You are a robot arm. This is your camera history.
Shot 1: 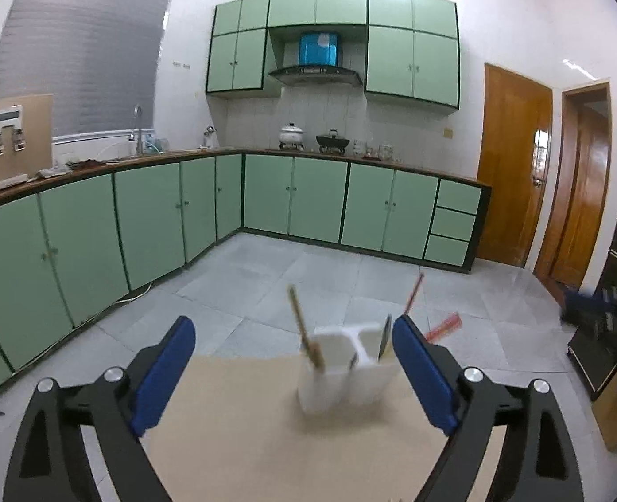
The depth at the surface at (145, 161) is 1.2 m.
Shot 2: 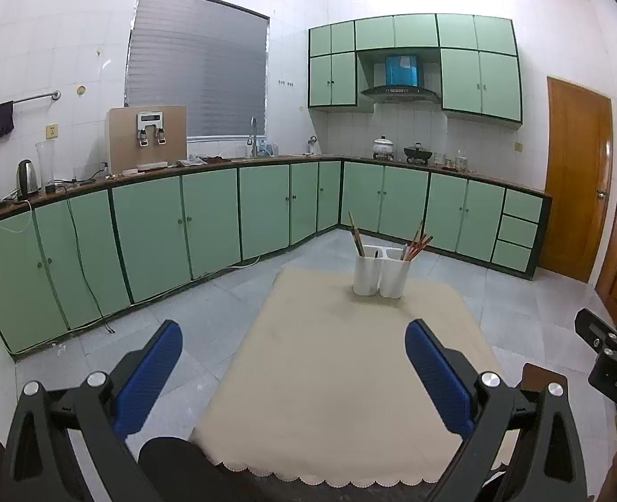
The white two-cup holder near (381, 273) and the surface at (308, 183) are 1.8 m apart.
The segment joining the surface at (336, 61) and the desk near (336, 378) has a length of 3.1 m.
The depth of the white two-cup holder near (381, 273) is 0.7 m.
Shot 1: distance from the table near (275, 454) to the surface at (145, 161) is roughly 1.5 m
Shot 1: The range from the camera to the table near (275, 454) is 0.3 m.
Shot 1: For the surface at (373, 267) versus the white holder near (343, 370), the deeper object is the surface at (373, 267).
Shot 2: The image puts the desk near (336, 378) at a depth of 0.5 m.
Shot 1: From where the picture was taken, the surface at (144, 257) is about 1.4 m away.
